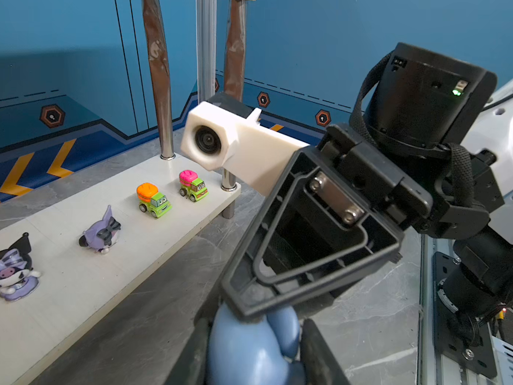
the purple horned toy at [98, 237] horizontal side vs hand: Left.
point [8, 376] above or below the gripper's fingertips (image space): Below.
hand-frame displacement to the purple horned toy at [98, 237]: 7.6 inches left, 3.8 inches down, 7.2 inches forward.
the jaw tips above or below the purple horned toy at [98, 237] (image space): Below.
